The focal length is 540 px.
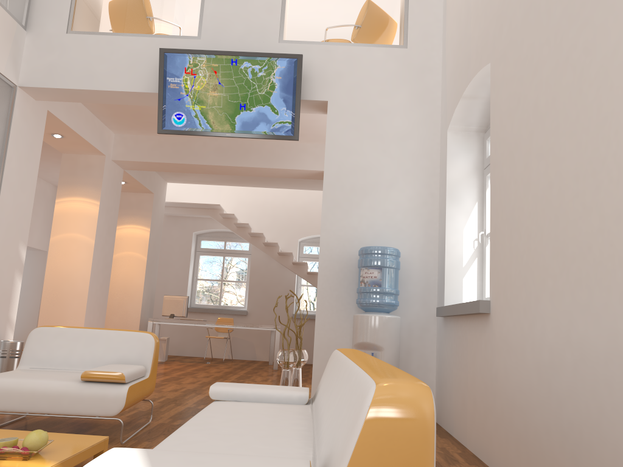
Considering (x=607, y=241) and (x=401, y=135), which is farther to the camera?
(x=401, y=135)

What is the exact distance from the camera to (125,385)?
3.29 metres

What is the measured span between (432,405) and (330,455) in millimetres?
356

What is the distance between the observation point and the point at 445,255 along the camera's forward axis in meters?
4.78

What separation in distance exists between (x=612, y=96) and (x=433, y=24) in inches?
150

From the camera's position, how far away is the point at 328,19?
5.55 meters

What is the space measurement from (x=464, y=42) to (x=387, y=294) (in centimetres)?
220

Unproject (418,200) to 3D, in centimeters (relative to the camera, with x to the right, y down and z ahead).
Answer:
(103, -31, 518)

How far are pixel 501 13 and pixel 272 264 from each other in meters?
8.56

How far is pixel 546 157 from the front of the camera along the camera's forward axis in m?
2.63

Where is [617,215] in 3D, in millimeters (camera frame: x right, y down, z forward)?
(1109, -65, 1954)

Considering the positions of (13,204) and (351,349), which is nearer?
(351,349)

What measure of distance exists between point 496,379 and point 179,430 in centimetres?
199

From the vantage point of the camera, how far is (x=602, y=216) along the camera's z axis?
207 cm

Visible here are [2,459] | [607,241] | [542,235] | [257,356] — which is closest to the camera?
[607,241]

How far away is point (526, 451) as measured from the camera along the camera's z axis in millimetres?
2684

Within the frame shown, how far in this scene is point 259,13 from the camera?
5553 millimetres

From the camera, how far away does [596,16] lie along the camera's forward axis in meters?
2.20

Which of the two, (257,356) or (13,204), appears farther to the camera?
(257,356)

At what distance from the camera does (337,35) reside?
5.52 metres

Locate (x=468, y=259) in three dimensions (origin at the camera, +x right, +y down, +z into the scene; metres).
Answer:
(1.39, 0.23, 4.77)

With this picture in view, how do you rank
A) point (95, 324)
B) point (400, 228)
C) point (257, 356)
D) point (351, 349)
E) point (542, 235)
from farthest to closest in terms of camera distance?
point (257, 356) > point (95, 324) > point (400, 228) > point (351, 349) > point (542, 235)

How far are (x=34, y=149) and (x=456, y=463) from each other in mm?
5193
